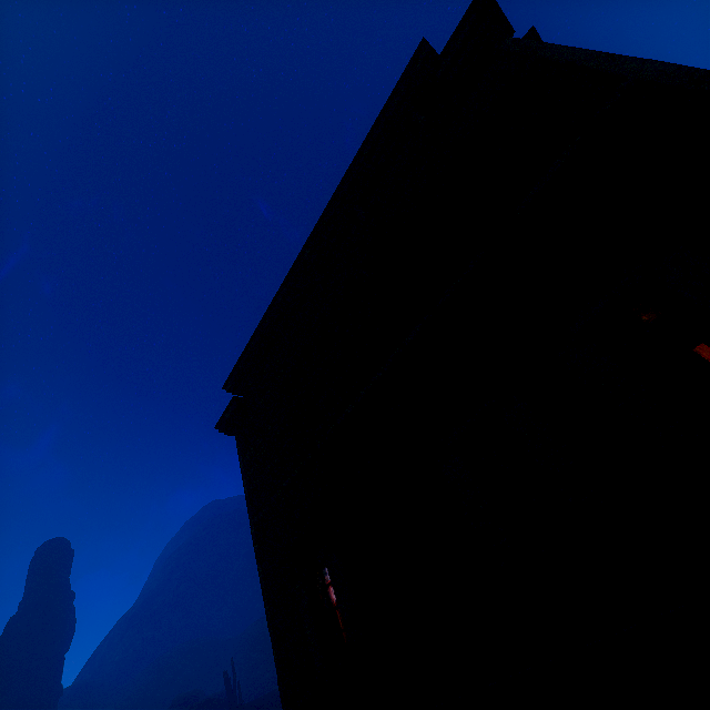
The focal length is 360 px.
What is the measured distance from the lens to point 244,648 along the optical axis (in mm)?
60250

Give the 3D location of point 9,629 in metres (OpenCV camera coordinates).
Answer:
(-52.44, 41.67, 53.88)

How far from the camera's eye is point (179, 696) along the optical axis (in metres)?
49.9

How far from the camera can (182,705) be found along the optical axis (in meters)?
48.6

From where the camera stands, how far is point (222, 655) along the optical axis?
64.7 metres

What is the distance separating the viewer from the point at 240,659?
194 feet

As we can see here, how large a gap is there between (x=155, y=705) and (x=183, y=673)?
16.3ft

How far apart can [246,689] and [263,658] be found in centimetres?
398

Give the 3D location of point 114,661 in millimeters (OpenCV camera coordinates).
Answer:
(-51207, 65399, 75688)

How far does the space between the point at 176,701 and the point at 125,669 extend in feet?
124

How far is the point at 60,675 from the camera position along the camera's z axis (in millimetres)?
53469

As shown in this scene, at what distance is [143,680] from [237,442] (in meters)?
83.4

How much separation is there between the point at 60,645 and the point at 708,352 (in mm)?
83791

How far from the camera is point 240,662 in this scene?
192 ft

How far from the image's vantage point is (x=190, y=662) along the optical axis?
63.2 meters

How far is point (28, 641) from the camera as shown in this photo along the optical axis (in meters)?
52.8

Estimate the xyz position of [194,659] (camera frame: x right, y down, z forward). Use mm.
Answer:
(-28858, 54820, 63906)
